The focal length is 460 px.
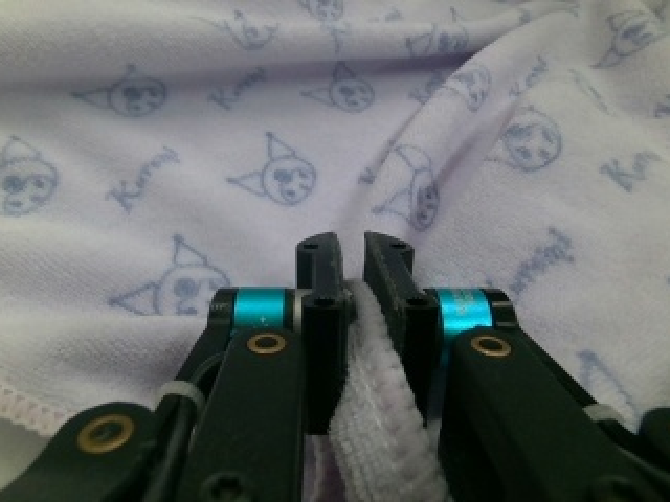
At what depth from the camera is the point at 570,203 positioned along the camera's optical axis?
177mm

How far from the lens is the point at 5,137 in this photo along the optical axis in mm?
119

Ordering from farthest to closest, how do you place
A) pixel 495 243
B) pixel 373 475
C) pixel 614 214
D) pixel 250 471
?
1. pixel 614 214
2. pixel 495 243
3. pixel 373 475
4. pixel 250 471

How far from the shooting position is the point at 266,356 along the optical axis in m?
0.067

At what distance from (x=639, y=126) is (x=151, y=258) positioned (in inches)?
8.68

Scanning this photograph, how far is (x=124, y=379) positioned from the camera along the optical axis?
0.088m

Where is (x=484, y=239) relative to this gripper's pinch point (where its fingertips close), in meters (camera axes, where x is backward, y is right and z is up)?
(-0.041, 0.047, 0.011)

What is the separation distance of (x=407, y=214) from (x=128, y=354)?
9.6cm

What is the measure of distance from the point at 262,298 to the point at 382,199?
80 millimetres

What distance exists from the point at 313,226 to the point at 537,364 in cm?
8.7

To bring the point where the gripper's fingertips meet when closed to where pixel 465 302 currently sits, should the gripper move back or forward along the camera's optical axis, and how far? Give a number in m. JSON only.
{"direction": "back", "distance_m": 0.030}

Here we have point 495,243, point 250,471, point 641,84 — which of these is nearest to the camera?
point 250,471

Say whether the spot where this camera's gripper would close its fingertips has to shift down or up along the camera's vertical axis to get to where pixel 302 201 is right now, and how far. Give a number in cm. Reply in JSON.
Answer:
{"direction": "up", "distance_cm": 2.4}

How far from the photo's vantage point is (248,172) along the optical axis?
152mm

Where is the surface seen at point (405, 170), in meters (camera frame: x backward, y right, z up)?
(-0.165, 0.025, 0.029)

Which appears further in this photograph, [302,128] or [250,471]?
[302,128]

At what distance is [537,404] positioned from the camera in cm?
6.0

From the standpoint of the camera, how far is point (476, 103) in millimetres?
192

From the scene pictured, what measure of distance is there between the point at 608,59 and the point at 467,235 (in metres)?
0.147

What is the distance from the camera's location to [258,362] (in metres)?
0.065

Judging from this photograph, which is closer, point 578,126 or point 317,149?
point 317,149

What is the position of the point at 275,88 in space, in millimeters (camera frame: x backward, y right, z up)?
(-171, -23, 61)

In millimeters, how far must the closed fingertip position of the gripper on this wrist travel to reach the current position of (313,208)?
42

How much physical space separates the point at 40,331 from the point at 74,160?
58mm

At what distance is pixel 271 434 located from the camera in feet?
0.176

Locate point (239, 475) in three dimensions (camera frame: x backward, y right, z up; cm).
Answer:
(-4.8, -1.0, -2.4)

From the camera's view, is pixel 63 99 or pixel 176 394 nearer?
pixel 176 394
